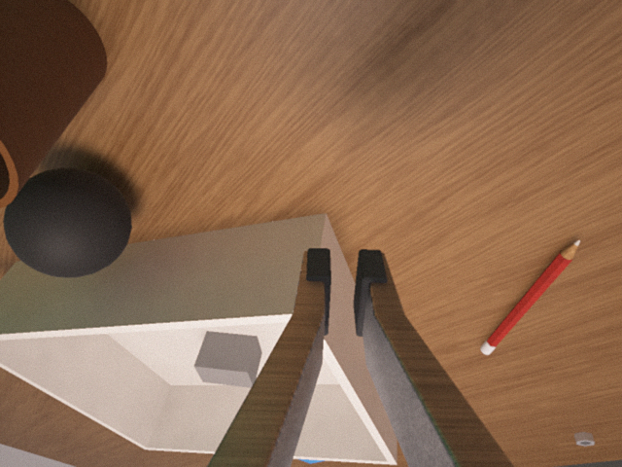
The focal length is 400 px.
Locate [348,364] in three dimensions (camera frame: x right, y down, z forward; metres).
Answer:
(0.024, 0.084, 0.254)

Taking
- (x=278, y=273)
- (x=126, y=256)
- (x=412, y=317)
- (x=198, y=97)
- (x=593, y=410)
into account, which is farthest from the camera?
(x=593, y=410)

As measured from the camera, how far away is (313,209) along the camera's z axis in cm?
25.1

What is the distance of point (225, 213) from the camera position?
26.5 centimetres

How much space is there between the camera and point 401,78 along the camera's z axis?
0.184m

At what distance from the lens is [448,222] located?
0.243m

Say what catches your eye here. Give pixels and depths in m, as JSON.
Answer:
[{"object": "bin", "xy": [159, 364], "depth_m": 0.453}, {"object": "block", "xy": [228, 359], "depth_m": 0.357}, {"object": "pencil", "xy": [531, 297], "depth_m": 0.270}, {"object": "ball", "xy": [68, 223], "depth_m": 0.213}, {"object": "nut", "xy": [584, 439], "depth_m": 0.422}]

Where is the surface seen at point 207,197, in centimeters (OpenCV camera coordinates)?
(-6.7, -2.3, 25.7)

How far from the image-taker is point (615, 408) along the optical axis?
37.9 cm

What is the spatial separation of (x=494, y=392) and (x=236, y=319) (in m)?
0.305

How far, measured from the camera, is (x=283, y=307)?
208 millimetres

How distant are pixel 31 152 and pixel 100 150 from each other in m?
0.098

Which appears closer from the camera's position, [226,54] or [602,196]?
[226,54]

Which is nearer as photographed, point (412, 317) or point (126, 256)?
point (126, 256)

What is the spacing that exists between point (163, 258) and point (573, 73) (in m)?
0.256

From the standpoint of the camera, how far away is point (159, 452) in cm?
76.4

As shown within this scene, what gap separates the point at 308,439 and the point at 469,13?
1.247ft

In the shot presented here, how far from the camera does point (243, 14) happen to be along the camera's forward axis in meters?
0.174
